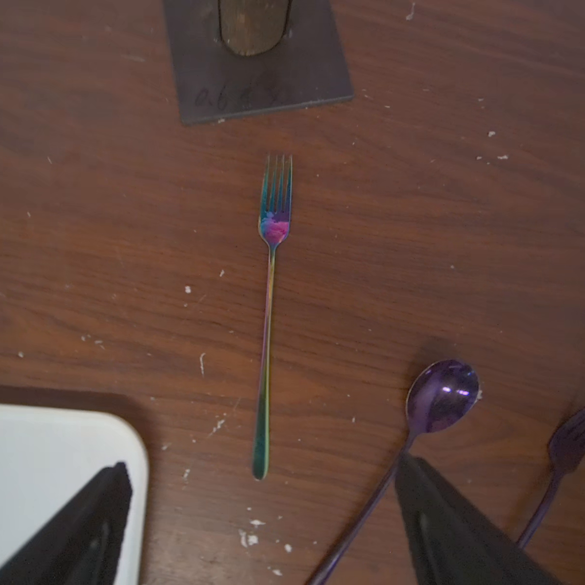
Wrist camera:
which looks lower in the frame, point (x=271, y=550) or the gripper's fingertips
Point (x=271, y=550)
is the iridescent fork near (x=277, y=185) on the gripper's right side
Yep
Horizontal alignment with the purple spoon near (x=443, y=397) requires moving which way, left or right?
Right
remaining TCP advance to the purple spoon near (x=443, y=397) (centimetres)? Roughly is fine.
11 cm
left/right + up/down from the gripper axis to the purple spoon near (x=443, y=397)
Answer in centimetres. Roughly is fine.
Right 13 cm; down 7 cm
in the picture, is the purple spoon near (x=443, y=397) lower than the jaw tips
Nope
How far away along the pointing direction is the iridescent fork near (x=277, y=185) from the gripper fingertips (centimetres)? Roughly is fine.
20 cm
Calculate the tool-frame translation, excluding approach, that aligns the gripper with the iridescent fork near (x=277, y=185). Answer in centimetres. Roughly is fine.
Right 2 cm; up 4 cm
